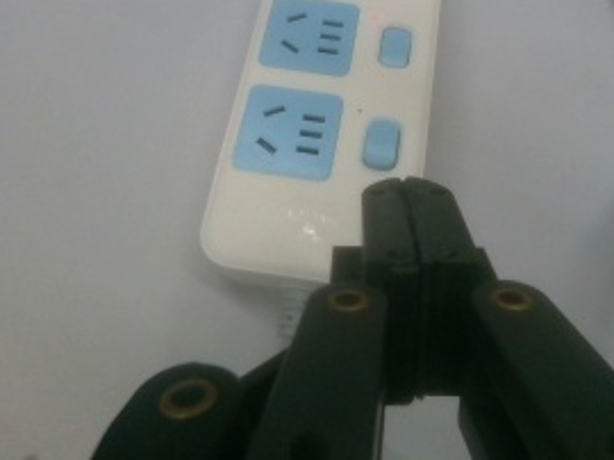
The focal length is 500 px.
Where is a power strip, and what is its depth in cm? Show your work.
Pixel: (330, 112)
Edges: (244, 72), (426, 120)
Span in pixels = sqrt((426 - 244)^2 + (120 - 72)^2) = 188 px
Real span ≈ 6.9 cm
Distance from the camera = focal length * real span / span in pixels = 500 * 6.9 / 188 = 18.4 cm
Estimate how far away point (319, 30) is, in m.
0.19
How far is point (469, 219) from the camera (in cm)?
19.6
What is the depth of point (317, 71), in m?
0.18
